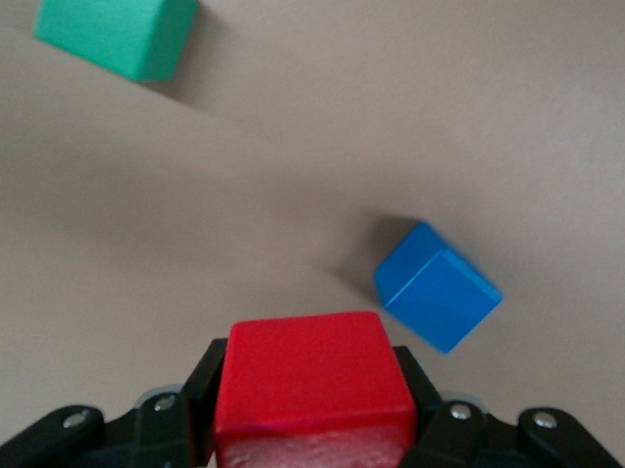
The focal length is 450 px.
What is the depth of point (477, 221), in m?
0.287
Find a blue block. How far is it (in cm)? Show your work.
Position in the image: (432, 290)
Endpoints: (392, 250), (471, 330)
Span in the image = √((471 − 392)² + (330 − 250)²) = 112 px
True span ≈ 6.5 cm
Depth = focal length × true span ÷ span in the image = 450 × 6.5 ÷ 112 = 26.1 cm
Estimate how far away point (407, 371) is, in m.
0.133
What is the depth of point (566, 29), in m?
0.260
